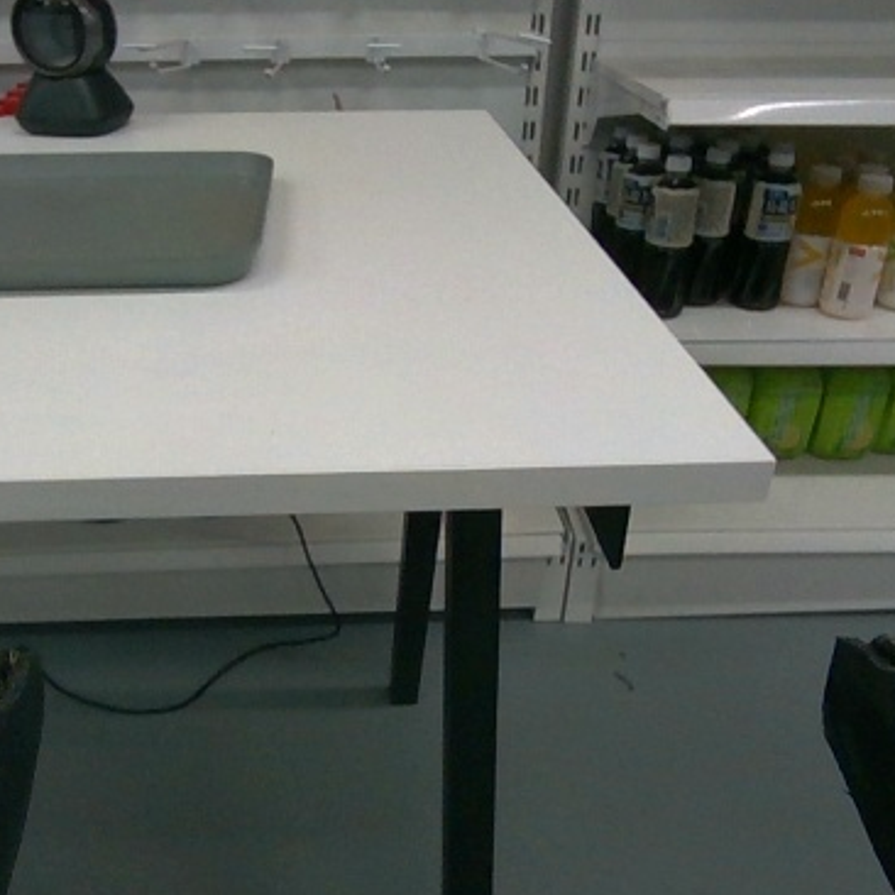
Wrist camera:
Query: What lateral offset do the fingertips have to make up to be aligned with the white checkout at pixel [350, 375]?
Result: Left by 0.4 in.
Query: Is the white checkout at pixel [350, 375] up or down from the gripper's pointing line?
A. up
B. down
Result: B. down
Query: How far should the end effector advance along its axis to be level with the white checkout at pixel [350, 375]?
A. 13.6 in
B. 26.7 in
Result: A. 13.6 in
